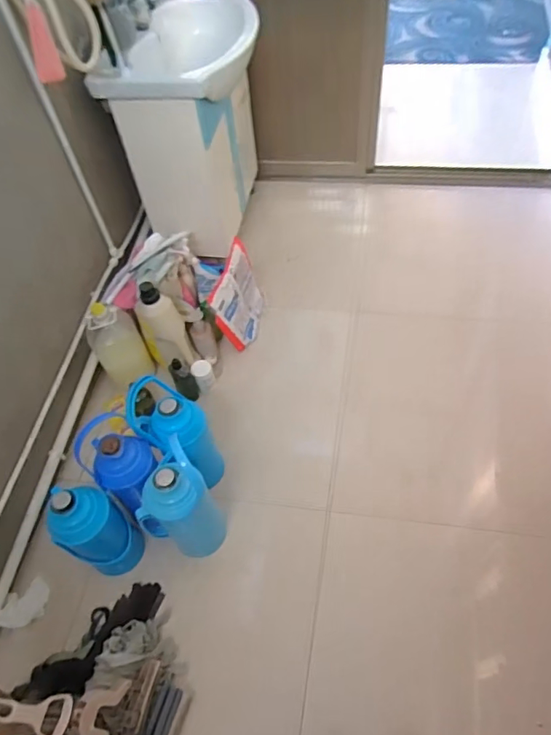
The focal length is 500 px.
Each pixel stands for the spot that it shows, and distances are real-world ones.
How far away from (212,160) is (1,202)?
25.39 inches

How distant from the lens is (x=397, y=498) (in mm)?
1414

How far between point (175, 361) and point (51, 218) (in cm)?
54.0

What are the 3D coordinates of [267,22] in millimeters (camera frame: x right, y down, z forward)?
(-27, -1151, 1881)

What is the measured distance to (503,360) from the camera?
2.490 m

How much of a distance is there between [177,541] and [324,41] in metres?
1.735

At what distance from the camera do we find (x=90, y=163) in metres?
1.624

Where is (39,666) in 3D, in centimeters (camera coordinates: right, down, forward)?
(-58.3, 74.2, 115.8)

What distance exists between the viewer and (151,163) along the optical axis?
1719 mm

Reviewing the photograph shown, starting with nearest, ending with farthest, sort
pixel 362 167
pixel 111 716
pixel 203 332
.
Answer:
pixel 111 716 → pixel 203 332 → pixel 362 167

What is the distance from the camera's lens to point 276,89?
202.7 centimetres

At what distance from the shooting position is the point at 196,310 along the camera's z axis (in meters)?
1.657

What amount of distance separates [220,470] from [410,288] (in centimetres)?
152.1

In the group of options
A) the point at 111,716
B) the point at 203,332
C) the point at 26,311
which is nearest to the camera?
the point at 111,716

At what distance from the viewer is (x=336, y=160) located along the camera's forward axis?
2.163 metres

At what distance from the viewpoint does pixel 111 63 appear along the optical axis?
4.987ft

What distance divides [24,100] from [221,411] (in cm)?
100.2

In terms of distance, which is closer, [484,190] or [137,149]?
[137,149]

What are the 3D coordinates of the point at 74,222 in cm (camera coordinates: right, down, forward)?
(-62.0, -43.0, 163.0)

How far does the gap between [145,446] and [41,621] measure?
54.1cm

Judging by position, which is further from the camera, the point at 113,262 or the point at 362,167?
the point at 362,167

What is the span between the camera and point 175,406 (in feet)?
4.060

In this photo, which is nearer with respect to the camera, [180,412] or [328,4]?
[180,412]
